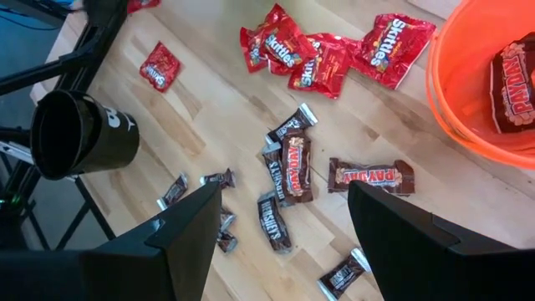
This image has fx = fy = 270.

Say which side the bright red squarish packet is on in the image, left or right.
Right
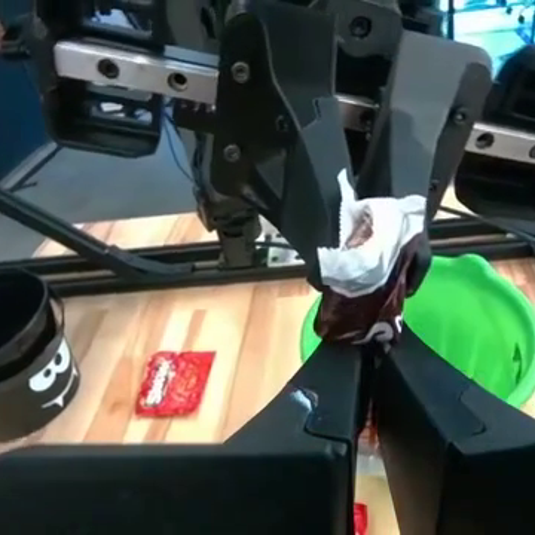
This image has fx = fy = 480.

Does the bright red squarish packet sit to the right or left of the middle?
Left
